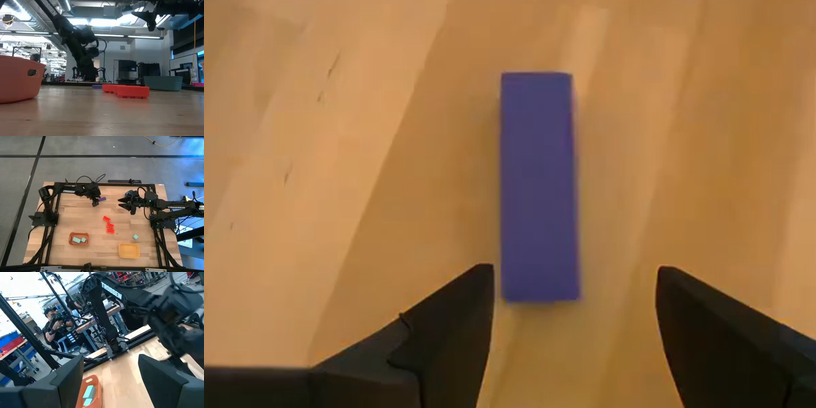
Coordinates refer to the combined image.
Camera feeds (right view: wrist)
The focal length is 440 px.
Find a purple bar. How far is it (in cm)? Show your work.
Position in the image: (538, 183)
Endpoints: (537, 72), (541, 302)
Apparent size = √((541 - 537)² + (302 - 72)²) = 230 px
Actual size ≈ 7.4 cm
Distance from the camera = focal length · actual size / apparent size = 440 · 7.4 / 230 = 14.2 cm
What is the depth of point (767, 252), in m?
0.150
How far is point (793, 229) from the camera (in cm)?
15.2
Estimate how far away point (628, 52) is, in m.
0.163
